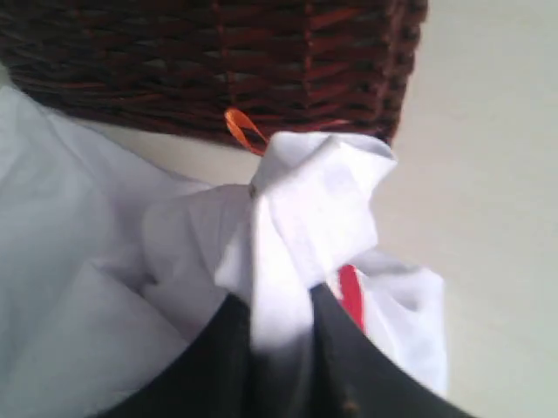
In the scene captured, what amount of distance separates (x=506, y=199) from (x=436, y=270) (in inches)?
2.64

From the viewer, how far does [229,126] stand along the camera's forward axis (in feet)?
0.869

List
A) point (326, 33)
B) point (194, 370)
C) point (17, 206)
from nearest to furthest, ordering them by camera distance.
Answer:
point (194, 370), point (326, 33), point (17, 206)

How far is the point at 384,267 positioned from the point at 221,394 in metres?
0.163

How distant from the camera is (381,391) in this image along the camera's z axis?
0.067 metres

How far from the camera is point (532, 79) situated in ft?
1.032

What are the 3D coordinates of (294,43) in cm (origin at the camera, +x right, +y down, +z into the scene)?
(0.8, -7.2, 20.8)

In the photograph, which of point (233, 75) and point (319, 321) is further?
point (233, 75)

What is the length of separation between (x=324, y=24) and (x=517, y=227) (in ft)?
0.529

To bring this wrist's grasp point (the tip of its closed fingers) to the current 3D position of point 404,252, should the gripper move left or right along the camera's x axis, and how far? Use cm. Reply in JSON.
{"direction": "right", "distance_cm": 7.1}

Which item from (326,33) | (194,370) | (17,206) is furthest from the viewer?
(17,206)

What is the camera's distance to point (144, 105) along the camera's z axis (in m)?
0.284

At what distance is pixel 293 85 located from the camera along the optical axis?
9.14 inches

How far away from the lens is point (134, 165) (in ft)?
0.928

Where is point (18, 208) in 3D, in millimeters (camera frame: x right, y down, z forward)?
(-155, 10, 260)

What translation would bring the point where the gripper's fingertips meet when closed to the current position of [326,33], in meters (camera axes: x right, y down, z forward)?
(0.021, -0.107, 0.080)

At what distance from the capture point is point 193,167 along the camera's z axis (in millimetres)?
286

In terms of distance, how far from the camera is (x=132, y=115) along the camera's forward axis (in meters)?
0.297

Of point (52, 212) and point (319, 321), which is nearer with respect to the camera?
point (319, 321)

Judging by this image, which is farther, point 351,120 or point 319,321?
point 351,120

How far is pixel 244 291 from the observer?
0.338 feet

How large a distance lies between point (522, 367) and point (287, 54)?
191mm

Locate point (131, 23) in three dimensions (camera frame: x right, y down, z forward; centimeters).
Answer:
(-7.5, -8.7, 22.4)

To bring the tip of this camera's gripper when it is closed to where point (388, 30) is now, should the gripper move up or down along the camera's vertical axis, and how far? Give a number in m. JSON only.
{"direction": "up", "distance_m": 0.107}

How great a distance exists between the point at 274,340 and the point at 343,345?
0.017 m

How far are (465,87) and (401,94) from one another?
106mm

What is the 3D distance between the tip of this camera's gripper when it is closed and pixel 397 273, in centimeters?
10.8
